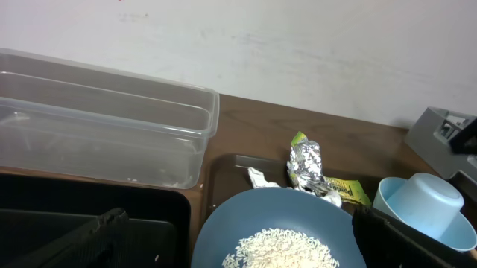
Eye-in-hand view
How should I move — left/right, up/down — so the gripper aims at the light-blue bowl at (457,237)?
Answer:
Go 28cm to the right and 18cm down.
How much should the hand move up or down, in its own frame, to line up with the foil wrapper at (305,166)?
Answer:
Move the gripper 13cm down.
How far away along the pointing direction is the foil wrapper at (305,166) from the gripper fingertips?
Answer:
The foil wrapper at (305,166) is 24cm ahead.
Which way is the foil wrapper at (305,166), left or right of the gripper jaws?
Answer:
Pretty sure it's right.
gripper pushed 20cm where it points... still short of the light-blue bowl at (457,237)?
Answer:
no
